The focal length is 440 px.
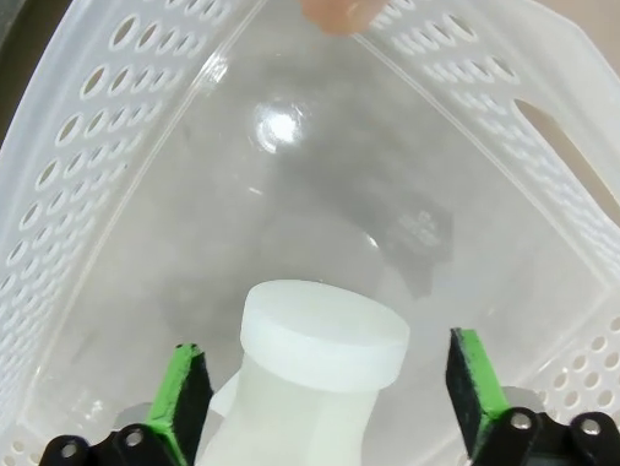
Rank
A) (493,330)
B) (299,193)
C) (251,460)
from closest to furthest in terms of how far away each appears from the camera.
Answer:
(251,460), (299,193), (493,330)

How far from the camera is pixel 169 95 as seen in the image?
13.3 centimetres

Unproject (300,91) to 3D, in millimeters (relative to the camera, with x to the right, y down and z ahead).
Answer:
(-3, -45, 138)

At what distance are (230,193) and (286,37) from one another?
5.6 cm

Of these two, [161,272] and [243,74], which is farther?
[161,272]

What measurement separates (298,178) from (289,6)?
57 mm

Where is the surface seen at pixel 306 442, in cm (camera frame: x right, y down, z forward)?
(-0.1, 6.1, 12.1)

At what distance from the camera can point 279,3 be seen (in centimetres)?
12.8

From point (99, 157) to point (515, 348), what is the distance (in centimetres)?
17.7

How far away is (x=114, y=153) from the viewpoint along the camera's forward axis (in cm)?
12.7

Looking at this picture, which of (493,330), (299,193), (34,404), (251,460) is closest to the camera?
(251,460)

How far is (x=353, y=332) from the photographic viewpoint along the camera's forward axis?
12.4 centimetres

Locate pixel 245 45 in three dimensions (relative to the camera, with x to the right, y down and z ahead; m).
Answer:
(-0.021, -0.060, 0.133)

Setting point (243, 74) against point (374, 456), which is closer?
point (243, 74)

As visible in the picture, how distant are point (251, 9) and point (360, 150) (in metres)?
0.059

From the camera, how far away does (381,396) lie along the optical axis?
0.185 meters

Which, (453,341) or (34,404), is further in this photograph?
(34,404)

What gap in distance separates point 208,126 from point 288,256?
54 millimetres

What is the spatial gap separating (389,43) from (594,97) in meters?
0.073

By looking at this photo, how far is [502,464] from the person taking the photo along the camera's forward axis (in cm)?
7.6

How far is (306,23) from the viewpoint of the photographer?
13.0 cm

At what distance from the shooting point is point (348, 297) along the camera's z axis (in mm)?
137

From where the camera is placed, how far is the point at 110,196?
14.7 cm
